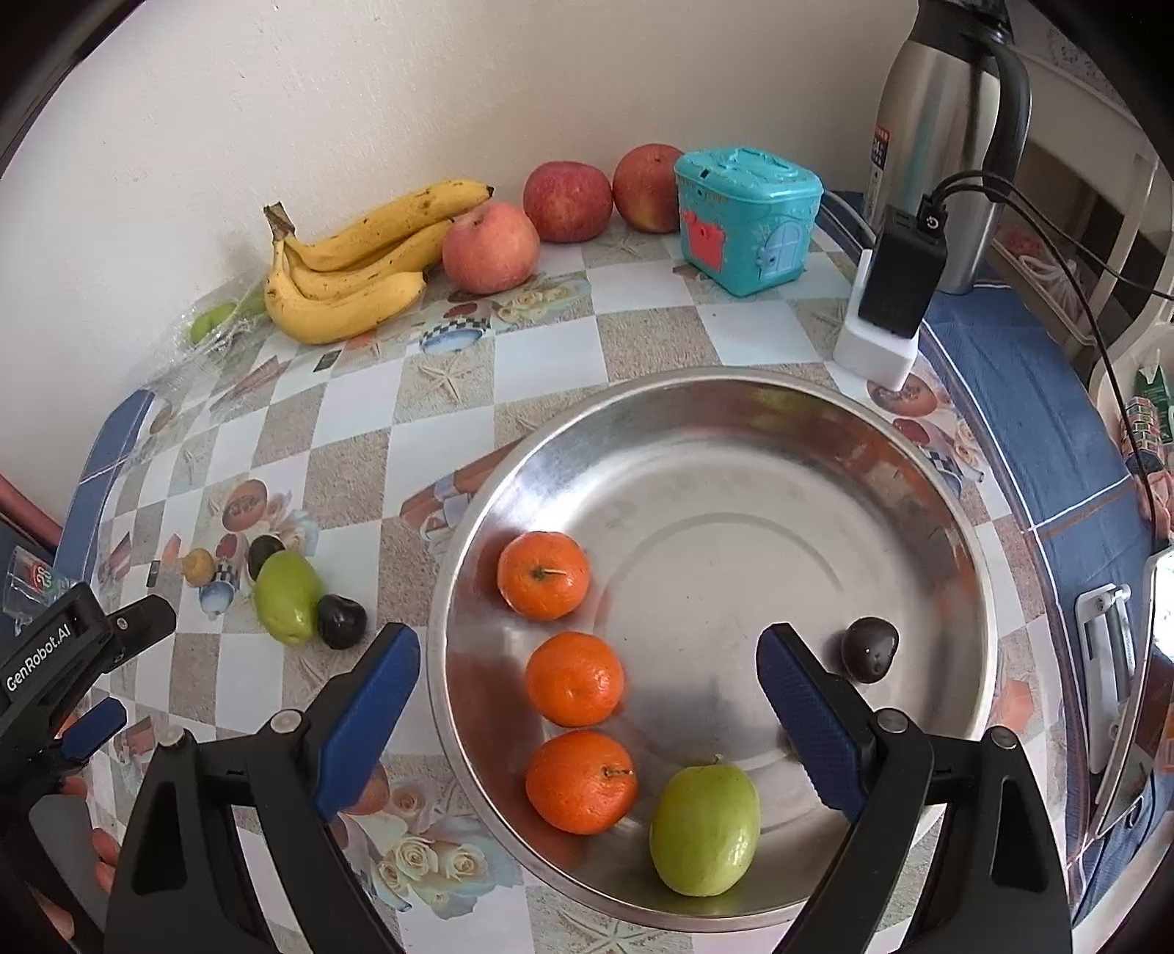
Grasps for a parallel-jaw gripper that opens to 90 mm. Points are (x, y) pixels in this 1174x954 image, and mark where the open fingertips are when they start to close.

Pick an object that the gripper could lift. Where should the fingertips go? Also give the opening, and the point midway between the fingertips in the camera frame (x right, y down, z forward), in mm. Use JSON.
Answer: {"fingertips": [[844, 600], [873, 707]], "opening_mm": 50, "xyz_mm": [118, 64, 160]}

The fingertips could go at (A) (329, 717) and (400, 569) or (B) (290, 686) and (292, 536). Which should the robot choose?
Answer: B

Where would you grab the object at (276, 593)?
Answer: [[277, 675], [341, 539]]

